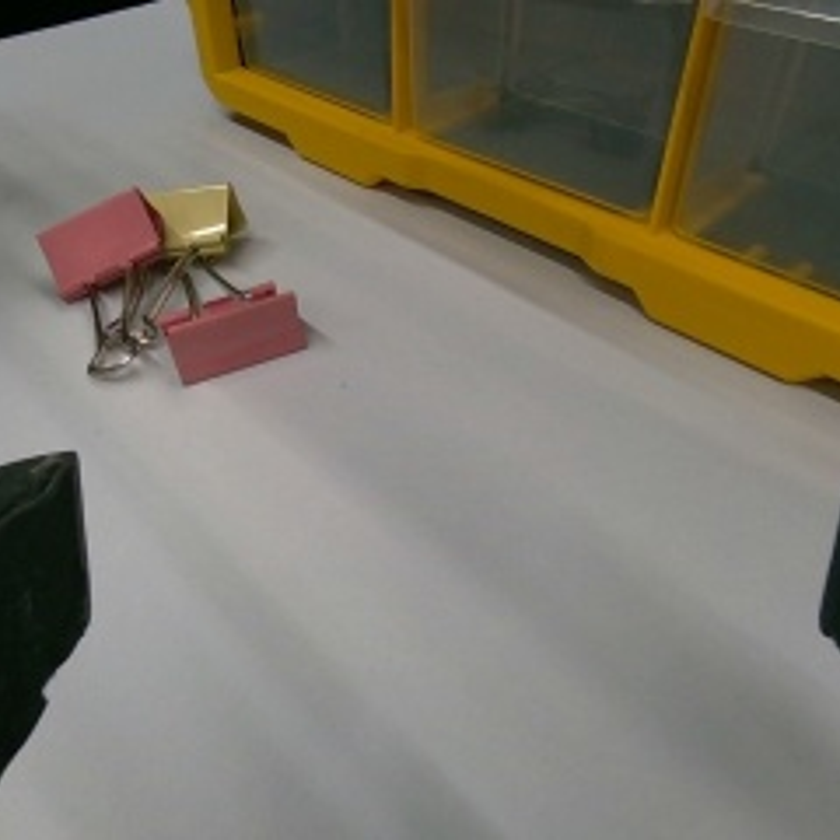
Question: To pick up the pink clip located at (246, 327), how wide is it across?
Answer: 2.2 cm

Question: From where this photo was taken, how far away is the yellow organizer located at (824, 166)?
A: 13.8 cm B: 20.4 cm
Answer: B

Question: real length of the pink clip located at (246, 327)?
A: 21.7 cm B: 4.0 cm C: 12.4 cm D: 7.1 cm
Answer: B

